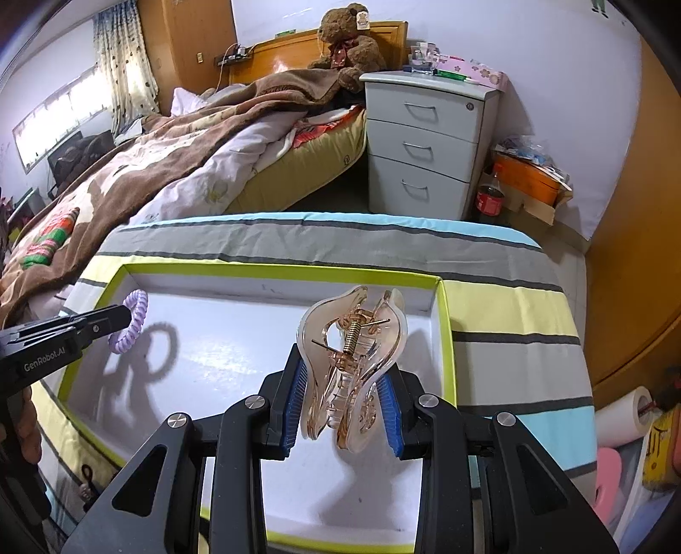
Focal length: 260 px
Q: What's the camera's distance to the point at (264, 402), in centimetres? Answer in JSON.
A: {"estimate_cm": 7.4}
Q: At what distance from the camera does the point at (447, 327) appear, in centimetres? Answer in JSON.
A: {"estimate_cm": 13.1}
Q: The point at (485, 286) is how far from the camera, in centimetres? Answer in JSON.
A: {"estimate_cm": 18.4}
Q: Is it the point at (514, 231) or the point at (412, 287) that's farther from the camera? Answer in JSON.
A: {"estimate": "point at (514, 231)"}
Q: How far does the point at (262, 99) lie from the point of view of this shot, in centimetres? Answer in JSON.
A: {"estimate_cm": 71.1}
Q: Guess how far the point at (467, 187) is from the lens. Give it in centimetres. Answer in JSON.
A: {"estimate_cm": 72.4}
